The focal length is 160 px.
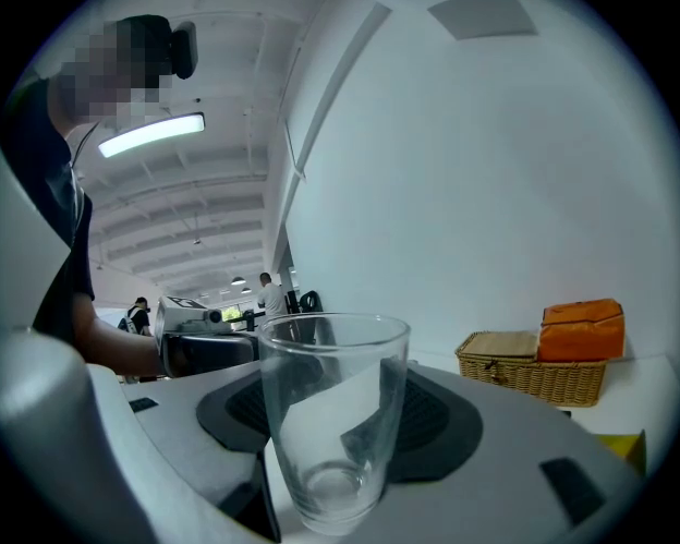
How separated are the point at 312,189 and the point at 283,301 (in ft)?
6.597

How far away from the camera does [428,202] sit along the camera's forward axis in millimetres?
439

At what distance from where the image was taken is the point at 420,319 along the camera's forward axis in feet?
1.803

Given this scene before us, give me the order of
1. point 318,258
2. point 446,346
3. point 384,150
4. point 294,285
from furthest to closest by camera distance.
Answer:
point 294,285 → point 318,258 → point 384,150 → point 446,346

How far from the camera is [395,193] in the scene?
1.780 ft

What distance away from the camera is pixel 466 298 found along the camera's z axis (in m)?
0.385

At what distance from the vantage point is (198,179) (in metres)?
1.921

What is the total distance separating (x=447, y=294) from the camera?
0.442 meters

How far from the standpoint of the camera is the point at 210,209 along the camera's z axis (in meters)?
2.988

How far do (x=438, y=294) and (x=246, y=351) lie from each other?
0.521 metres

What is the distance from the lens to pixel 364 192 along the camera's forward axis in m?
0.680

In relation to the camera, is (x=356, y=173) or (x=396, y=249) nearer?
(x=396, y=249)

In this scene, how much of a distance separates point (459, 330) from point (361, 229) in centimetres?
57.1

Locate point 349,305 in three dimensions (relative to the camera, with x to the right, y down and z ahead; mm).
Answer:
(58, 210, 1008)

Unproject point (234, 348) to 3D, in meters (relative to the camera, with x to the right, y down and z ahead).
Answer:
(-0.096, 0.070, 0.127)

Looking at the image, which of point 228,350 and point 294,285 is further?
point 294,285

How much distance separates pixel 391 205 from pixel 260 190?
361.5 centimetres

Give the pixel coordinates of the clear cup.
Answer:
(336,375)
